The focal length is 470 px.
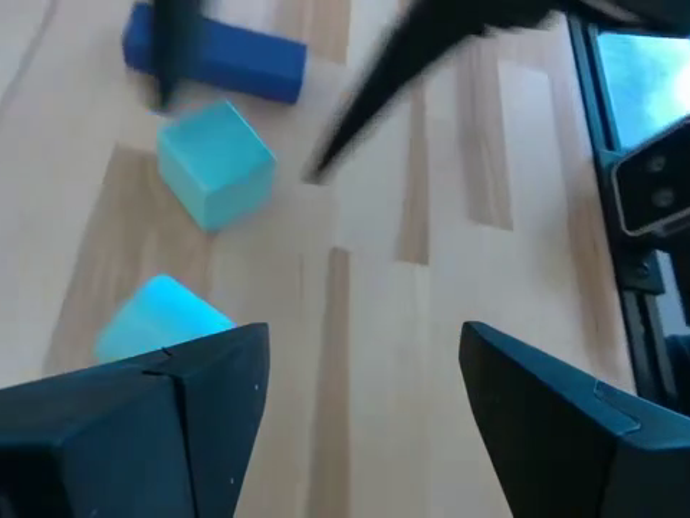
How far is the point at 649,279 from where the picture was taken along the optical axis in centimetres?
23.5

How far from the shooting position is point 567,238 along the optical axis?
0.237 metres

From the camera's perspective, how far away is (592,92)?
28.9 centimetres

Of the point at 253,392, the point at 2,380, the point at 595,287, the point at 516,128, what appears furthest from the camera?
the point at 516,128

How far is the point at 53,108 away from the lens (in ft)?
0.594

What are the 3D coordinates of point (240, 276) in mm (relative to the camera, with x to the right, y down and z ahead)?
(-40, 7, 178)

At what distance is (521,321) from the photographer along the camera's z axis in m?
0.208

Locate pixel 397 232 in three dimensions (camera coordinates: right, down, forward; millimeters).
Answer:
(23, -12, 207)

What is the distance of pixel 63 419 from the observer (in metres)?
0.041

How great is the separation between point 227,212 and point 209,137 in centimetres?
2.9

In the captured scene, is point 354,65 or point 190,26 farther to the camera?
point 354,65

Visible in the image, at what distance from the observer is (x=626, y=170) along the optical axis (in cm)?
23.9

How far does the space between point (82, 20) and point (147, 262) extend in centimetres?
12.1

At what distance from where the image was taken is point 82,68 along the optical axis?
0.192m

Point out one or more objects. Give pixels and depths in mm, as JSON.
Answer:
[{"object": "cube", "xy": [219, 160], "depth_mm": 164}, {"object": "dark blue bar", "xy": [230, 55], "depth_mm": 201}]

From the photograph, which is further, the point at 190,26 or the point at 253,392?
the point at 190,26

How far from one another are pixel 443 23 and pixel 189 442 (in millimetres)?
113

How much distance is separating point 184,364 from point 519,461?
2.34 inches
